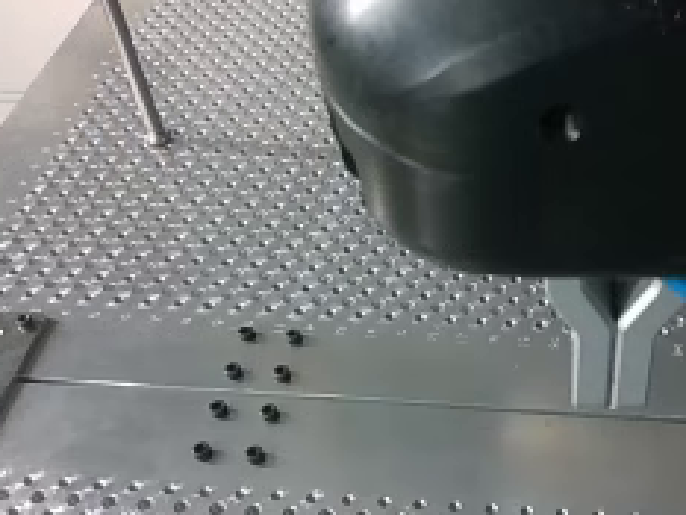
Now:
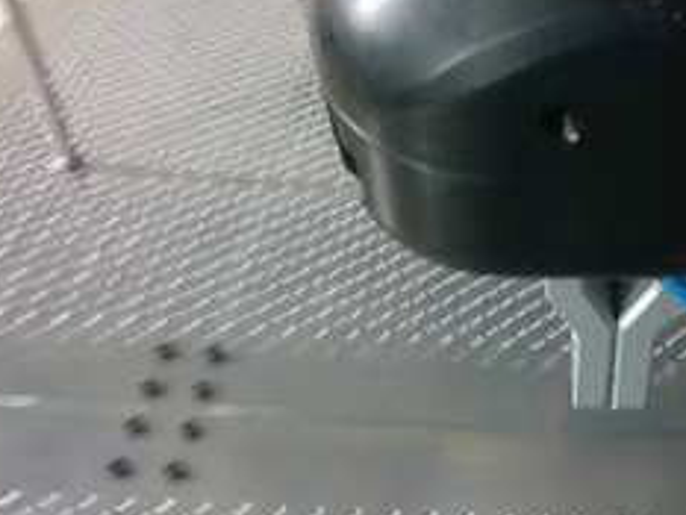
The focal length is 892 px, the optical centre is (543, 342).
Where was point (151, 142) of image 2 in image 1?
[234, 115]
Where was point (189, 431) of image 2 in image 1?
[271, 415]
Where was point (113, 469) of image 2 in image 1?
[200, 452]
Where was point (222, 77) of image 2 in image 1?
[302, 43]
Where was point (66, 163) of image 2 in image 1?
[157, 137]
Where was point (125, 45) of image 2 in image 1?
[209, 11]
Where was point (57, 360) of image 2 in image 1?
[150, 342]
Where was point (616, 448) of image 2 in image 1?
[679, 439]
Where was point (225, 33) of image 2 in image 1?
out of view
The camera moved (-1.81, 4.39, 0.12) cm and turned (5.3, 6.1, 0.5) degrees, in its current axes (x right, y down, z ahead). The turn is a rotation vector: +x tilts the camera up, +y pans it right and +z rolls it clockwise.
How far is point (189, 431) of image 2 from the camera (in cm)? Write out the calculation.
In image 1: (271, 415)
Lens distortion: small
With the camera's turn undone = (271, 415) rotated by (-5.3, -6.1, -0.5) degrees = (160, 507)
Disparity in y = 507 − 431 = 76 px
Pixels from centre = 507 − 342 = 165 px
Depth = (focal length × move down − pixels from centre × move ahead) ÷ disparity = (892 × 4.39 − 165 × 0.12) ÷ 76 = (3915.88 − 19.8) ÷ 76 = 3896.08 ÷ 76 = 51.3 cm
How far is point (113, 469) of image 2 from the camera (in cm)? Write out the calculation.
In image 1: (200, 452)
Lens distortion: small
With the camera's turn undone = (200, 452) rotated by (-5.3, -6.1, -0.5) degrees = (80, 548)
Disparity in y = 548 − 469 = 79 px
Pixels from centre = 548 − 342 = 206 px
Depth = (focal length × move down − pixels from centre × move ahead) ÷ disparity = (892 × 4.39 − 206 × 0.12) ÷ 79 = (3915.88 − 24.72) ÷ 79 = 3891.16 ÷ 79 = 49.3 cm
